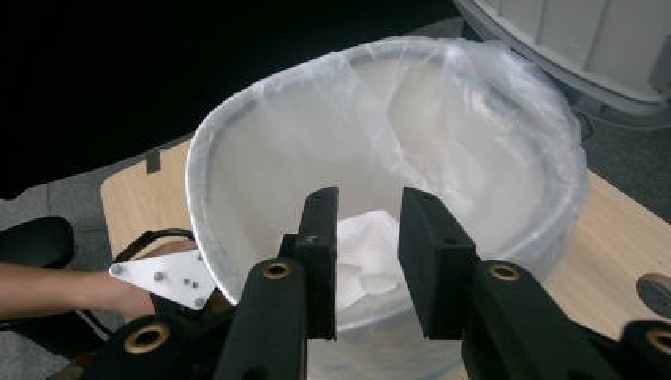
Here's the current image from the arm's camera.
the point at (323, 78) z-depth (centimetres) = 25.0
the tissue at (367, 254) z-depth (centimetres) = 27.8
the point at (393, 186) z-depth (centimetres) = 29.1
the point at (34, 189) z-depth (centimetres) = 143.3
